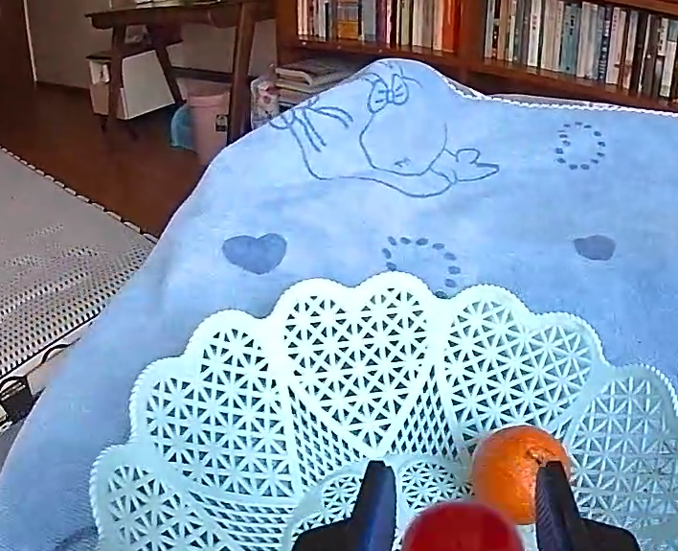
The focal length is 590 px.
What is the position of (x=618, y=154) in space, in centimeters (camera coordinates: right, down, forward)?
(24.9, -11.6, 48.9)

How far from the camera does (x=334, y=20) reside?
1.932 metres

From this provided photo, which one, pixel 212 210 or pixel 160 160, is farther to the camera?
pixel 160 160

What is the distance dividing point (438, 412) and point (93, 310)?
895 millimetres

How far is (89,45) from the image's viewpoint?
3.725 meters

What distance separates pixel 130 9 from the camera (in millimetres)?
2385

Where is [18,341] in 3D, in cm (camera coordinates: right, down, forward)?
(-57.7, 9.9, 93.4)

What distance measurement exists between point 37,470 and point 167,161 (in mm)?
2620

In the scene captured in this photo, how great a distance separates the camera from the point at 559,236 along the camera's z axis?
387mm

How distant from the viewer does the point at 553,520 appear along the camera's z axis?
90 mm

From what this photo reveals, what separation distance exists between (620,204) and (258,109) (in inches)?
77.35

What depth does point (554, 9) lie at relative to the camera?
1.386 metres

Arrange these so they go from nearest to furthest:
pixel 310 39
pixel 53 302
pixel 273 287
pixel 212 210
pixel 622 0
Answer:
pixel 273 287
pixel 212 210
pixel 53 302
pixel 622 0
pixel 310 39

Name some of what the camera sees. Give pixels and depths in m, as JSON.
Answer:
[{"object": "pale green lattice basket", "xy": [238, 415], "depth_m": 0.228}, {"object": "orange mandarin", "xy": [511, 468], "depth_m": 0.201}, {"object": "blue cloth", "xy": [660, 242], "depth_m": 0.374}]

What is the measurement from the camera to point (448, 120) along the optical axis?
0.511 meters

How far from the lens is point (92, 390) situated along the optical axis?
0.242 m

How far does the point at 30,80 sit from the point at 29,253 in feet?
15.398

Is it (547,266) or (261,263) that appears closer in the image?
(261,263)
